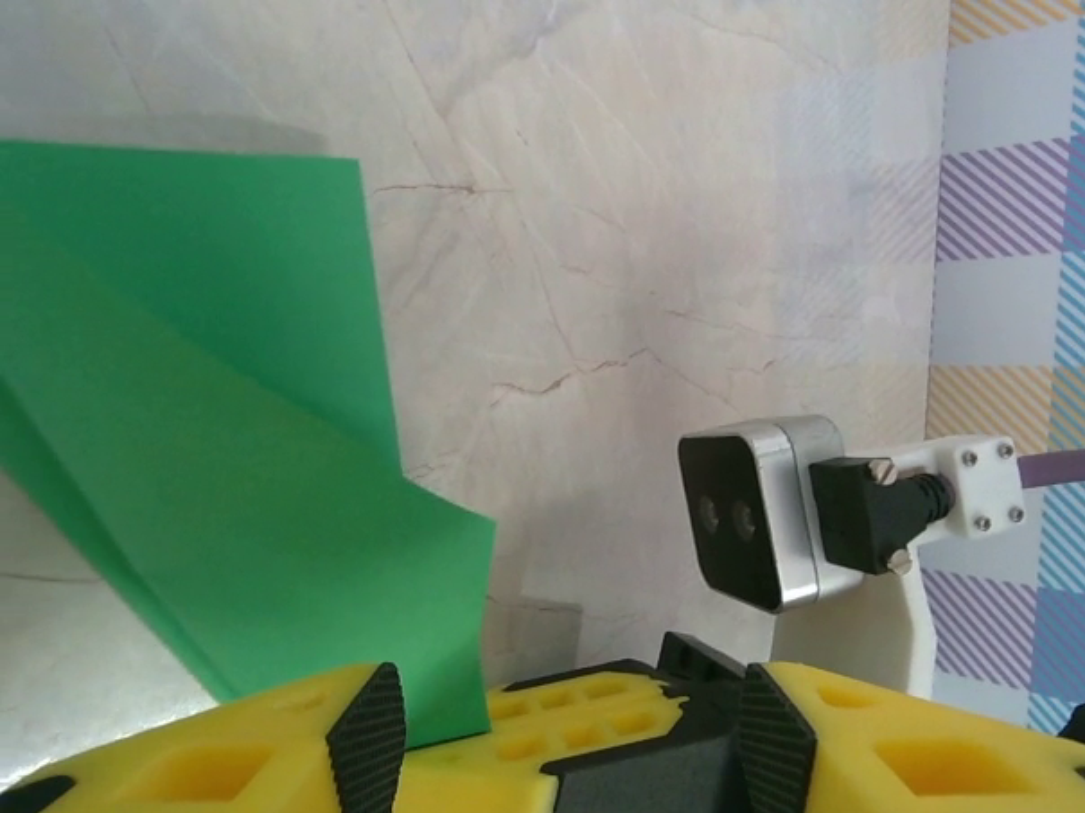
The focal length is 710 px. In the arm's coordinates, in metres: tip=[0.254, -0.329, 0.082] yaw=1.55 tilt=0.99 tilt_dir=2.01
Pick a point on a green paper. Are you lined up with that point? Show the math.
Green paper: at (198, 422)
Where the gripper would land, going straight down: (304, 615)
Error right in the image ≈ -0.017 m
Error up in the image ≈ 0.036 m
Image right, in the arm's axes = (cos(yaw), sin(yaw)) = (cos(1.55), sin(1.55)) = (0.021, 1.000)
Image up, in the arm's axes = (-sin(yaw), cos(yaw)) = (-1.000, 0.021)
Move = error right × image right + error up × image up = -0.017 × (0.021, 1.000) + 0.036 × (-1.000, 0.021) = (-0.036, -0.016) m
New position = tip + move = (0.254, -0.329) + (-0.036, -0.016) = (0.218, -0.345) m
Distance to move = √((-0.036)² + (-0.016)²) = 0.039 m
Lined up (within 0.02 m)? 0.039 ≥ 0.02, so no
